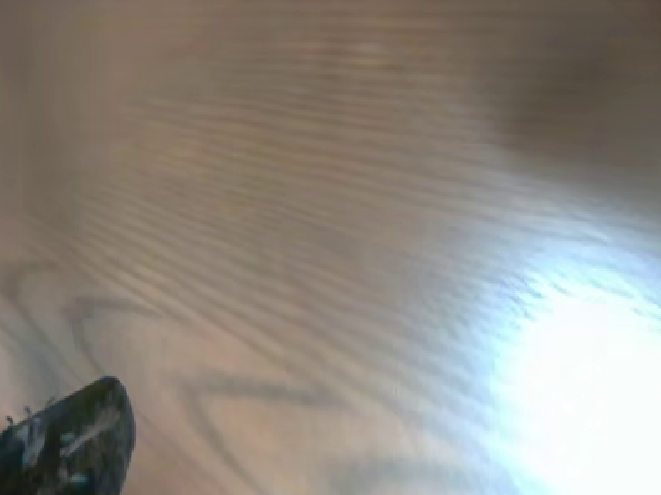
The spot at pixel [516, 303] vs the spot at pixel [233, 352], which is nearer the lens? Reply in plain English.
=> Depth-wise, of the spot at pixel [516, 303] and the spot at pixel [233, 352], the nearer is the spot at pixel [516, 303].
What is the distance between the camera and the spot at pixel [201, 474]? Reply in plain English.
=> The distance from the camera to the spot at pixel [201, 474] comes out to 286 millimeters.
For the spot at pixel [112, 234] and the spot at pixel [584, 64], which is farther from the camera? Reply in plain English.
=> Checking the spot at pixel [112, 234] against the spot at pixel [584, 64], the farther from the camera turns out to be the spot at pixel [112, 234].
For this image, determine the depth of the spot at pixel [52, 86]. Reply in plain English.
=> Relative to the camera, the spot at pixel [52, 86] sits at a depth of 300 millimeters.
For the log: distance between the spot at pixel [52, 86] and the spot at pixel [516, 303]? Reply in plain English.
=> Measured point to point, the spot at pixel [52, 86] and the spot at pixel [516, 303] are 269 millimeters apart.
